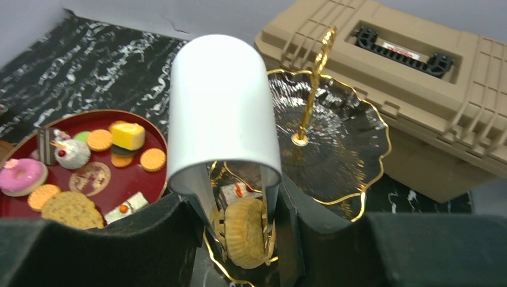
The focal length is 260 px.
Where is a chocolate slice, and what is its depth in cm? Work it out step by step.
Location: (46, 137)
Edge pixels: (46, 128), (46, 164)
Apparent size = 164 - 128 = 36 px
Physical size ≈ 6.9 cm
Depth = focal length × physical size / apparent size = 260 × 6.9 / 36 = 49.8 cm
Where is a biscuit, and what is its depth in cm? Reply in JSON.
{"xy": [99, 140], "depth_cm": 50.8}
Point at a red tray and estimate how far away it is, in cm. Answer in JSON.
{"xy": [131, 180], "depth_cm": 48.1}
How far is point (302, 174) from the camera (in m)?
0.236
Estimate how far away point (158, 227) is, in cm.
7.1
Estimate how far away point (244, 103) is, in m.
0.091
